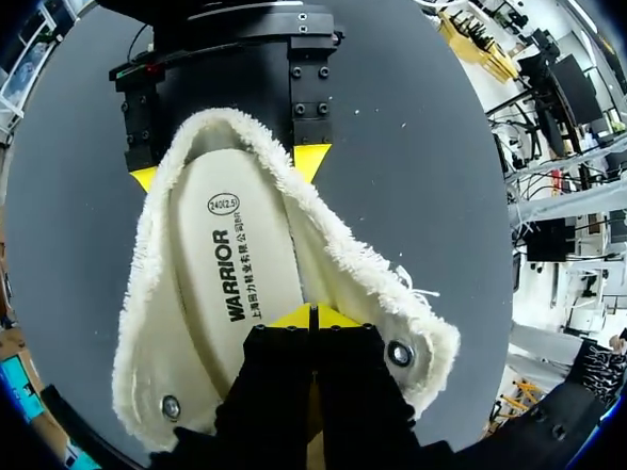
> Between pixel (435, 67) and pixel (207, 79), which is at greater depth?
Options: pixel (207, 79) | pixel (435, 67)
pixel (435, 67)
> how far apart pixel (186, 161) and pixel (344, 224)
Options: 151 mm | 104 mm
104 mm
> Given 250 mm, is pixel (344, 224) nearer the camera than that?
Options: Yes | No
Yes
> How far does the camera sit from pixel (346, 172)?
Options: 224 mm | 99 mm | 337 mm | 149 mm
149 mm
